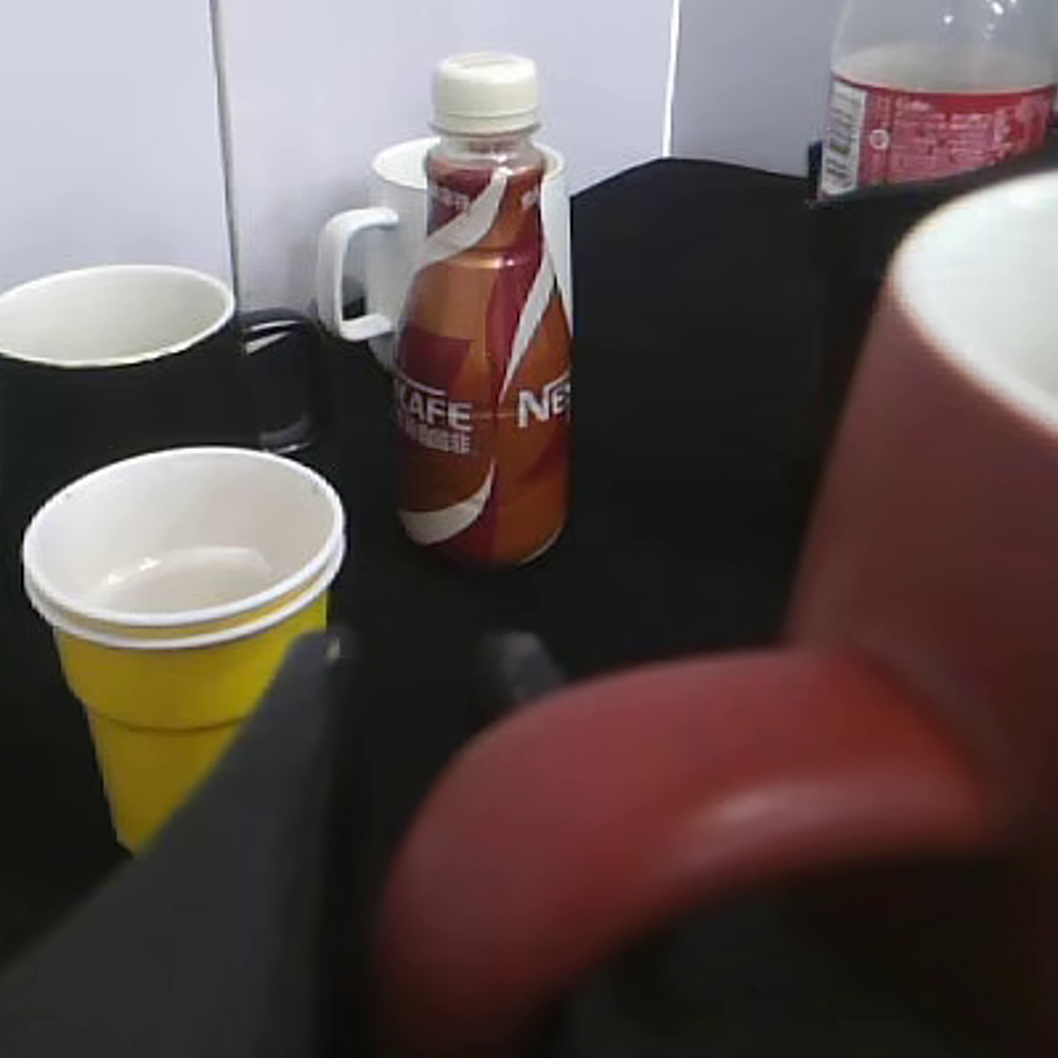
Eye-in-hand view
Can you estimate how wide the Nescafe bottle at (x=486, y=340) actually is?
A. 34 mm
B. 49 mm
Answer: B.
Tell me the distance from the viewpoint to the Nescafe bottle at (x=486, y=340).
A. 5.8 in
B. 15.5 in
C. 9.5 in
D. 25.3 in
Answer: B.
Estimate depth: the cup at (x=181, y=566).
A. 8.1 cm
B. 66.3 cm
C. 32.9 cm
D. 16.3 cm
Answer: C.
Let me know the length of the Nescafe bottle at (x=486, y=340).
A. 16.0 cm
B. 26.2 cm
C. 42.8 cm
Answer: A.
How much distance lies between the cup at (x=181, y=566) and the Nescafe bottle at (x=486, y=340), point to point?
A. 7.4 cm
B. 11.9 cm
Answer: B.
